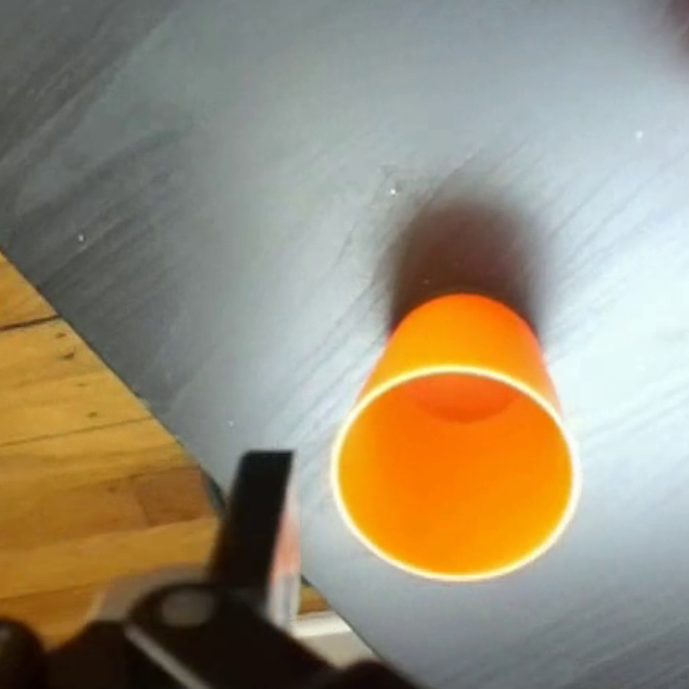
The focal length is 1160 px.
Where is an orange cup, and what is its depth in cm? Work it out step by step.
Position in the image: (457, 474)
Edge pixels: (404, 570), (530, 327)
Span in the image = √((530 − 404)² + (570 − 327)²) = 274 px
Actual span ≈ 9.3 cm
Distance = focal length × actual span / span in the image = 1160 × 9.3 / 274 = 39.4 cm
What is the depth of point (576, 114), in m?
0.388
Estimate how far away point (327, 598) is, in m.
0.490
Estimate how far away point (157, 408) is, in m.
0.456
